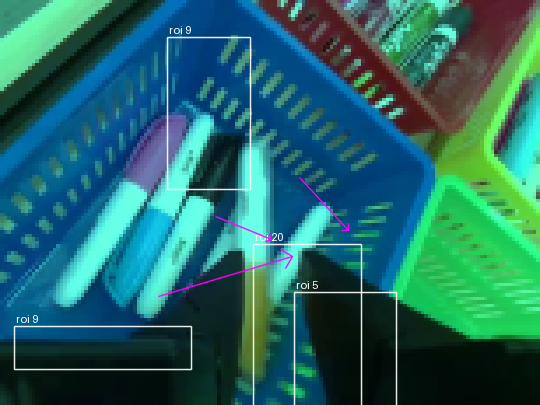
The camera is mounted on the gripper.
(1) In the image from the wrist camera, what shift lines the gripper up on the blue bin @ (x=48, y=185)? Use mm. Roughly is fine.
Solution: left: 70 / up: 23
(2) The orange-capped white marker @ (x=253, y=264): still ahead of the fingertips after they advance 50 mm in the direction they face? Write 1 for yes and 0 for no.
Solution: 0
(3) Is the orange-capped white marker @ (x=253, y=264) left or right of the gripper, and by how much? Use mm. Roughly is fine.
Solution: left: 6
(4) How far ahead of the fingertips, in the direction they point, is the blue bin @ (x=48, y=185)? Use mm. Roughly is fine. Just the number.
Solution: 11
